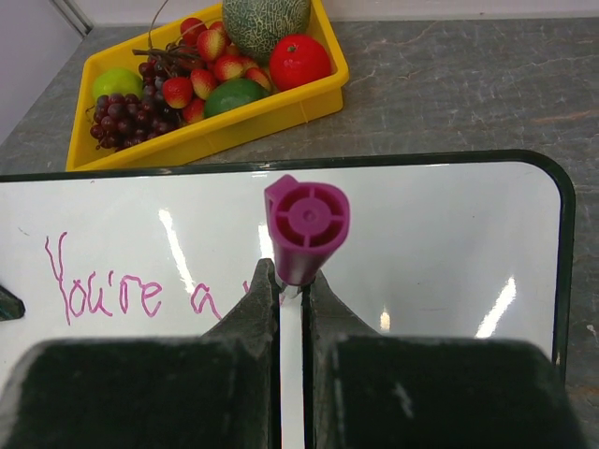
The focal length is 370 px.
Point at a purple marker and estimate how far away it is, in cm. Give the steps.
Pixel: (306, 212)
Edge pixels: (272, 239), (348, 224)
Apparent size = √((348 - 272)² + (239 - 224)²) = 77 px
True size ≈ 1.3 cm
Distance from the camera = focal length · true size / apparent size = 370 · 1.3 / 77 = 6.2 cm
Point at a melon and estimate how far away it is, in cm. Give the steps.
Pixel: (256, 23)
Edge pixels: (226, 32), (305, 32)
Apparent size = 305 - 226 = 79 px
True size ≈ 10.5 cm
Distance from the camera = focal length · true size / apparent size = 370 · 10.5 / 79 = 49.2 cm
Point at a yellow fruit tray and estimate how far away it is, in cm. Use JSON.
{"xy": [285, 109], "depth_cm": 43.6}
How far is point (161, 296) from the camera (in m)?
0.24
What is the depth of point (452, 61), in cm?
45.8
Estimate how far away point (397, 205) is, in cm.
18.5
